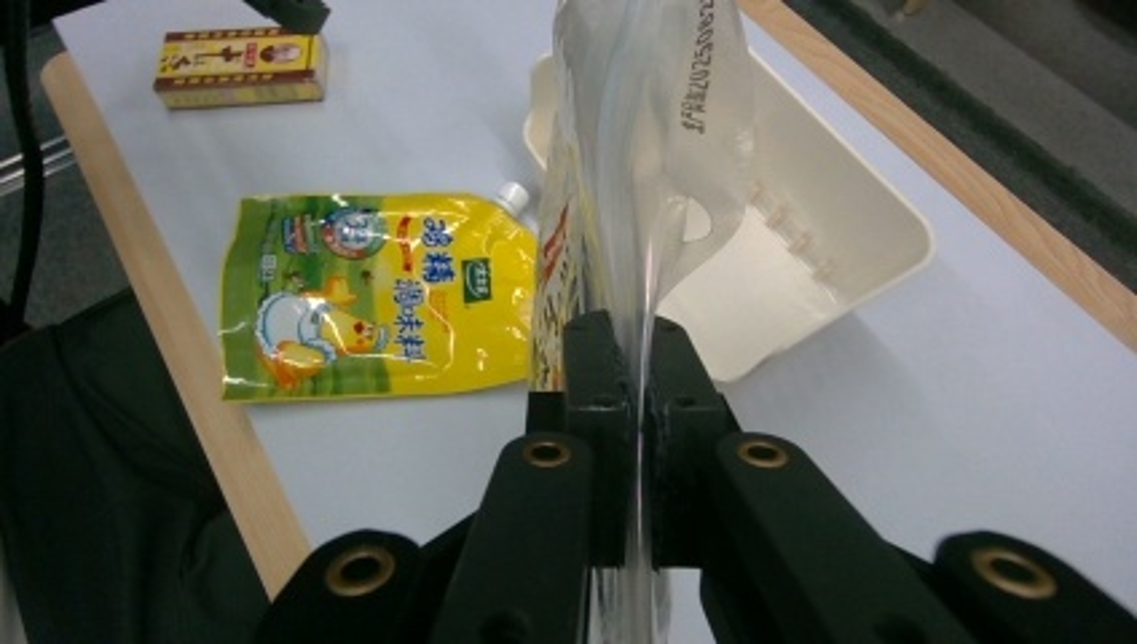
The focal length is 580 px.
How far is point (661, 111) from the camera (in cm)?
12.1
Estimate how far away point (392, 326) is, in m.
0.370
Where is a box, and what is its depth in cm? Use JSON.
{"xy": [253, 65], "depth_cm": 44.4}
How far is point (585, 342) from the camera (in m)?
0.101
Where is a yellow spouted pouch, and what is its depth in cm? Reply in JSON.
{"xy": [376, 288], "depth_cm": 37.7}
